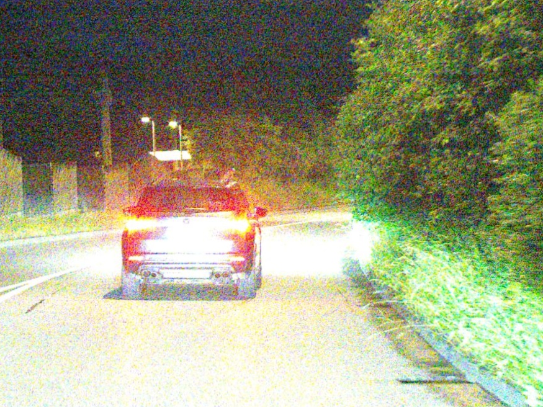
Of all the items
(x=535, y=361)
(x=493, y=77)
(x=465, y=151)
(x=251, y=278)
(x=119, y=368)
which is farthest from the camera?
(x=251, y=278)

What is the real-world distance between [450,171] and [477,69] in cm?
267

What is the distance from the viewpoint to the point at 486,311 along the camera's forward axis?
1767cm

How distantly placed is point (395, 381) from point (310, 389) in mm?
964

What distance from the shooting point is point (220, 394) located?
16113 millimetres

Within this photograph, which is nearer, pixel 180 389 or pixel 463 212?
pixel 180 389

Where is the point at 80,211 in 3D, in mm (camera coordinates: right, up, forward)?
(-5874, -248, 65242)

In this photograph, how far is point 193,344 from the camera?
21.2 metres

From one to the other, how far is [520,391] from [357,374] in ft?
10.6

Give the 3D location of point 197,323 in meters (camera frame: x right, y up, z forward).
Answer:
(-0.84, -1.35, 24.13)

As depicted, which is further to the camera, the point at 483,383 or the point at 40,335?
the point at 40,335

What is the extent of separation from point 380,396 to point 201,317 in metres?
9.41

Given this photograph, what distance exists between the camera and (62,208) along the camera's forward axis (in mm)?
62568

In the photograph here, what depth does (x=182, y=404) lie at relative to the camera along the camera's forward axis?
602 inches

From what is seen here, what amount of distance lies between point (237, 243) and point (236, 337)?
5.19m

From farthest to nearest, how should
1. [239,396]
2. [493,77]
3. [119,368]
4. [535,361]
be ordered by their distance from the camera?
[493,77] > [119,368] > [239,396] > [535,361]

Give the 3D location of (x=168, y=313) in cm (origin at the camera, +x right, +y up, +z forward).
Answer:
(-125, -132, 2581)

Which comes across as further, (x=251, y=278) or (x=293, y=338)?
(x=251, y=278)

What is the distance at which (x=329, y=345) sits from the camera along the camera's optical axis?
20810mm

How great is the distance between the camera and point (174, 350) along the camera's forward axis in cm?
2032

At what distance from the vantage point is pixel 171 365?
18.7 m

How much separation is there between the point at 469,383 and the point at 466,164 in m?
7.21

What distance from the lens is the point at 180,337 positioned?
22.1 m
